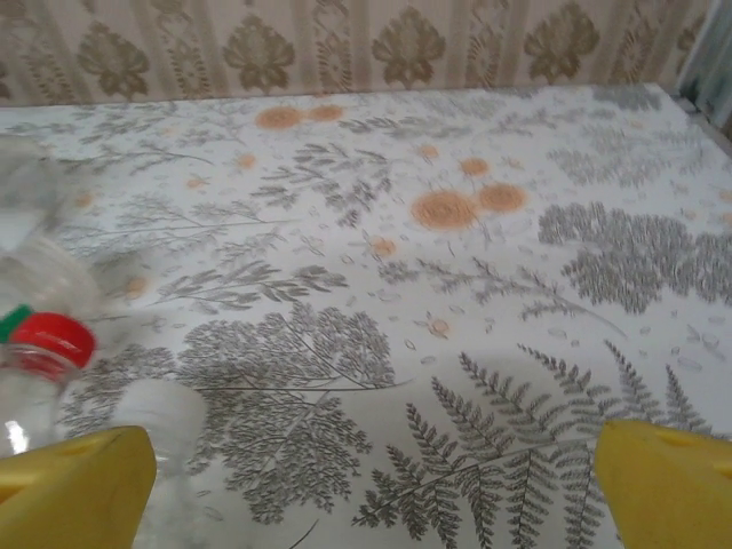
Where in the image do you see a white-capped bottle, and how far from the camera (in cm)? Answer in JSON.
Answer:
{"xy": [154, 413], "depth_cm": 16.2}

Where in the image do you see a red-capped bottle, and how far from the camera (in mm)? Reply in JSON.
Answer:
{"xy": [48, 341], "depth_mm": 181}

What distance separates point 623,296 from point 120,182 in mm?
342

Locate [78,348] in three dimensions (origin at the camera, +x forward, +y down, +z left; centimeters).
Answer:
(18.7, 3.1, 12.3)

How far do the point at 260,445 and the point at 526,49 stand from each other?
412 mm

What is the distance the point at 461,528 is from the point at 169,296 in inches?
7.40

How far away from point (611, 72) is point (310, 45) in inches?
11.50

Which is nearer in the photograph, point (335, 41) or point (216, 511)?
point (216, 511)

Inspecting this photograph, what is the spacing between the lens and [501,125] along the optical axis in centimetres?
36.2

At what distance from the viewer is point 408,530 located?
6.57 inches

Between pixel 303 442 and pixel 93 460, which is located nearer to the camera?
pixel 93 460

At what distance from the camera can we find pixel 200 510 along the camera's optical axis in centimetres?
17.4

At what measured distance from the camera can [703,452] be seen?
7.3 cm

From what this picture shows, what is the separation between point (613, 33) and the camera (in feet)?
1.331

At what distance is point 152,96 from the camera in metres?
0.449

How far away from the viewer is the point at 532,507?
170 mm

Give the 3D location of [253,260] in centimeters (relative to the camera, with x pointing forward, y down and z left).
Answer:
(26.7, -0.8, 6.9)

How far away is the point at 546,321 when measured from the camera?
0.229 metres

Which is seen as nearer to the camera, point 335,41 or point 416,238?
point 416,238
